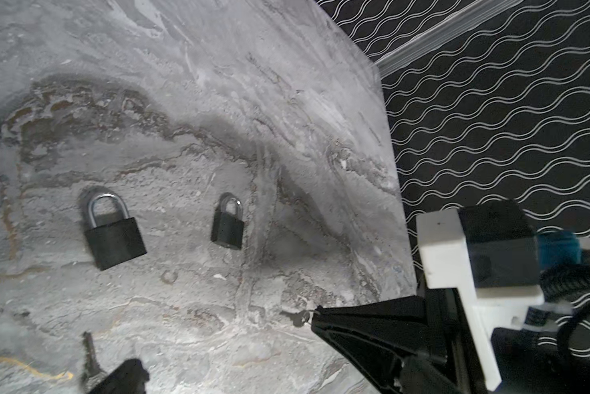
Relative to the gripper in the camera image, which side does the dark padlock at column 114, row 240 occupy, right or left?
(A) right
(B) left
B
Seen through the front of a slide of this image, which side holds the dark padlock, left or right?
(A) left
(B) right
A
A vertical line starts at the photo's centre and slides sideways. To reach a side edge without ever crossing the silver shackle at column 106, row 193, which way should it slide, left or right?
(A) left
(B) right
B
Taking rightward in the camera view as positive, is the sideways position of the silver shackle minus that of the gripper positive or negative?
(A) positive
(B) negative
B
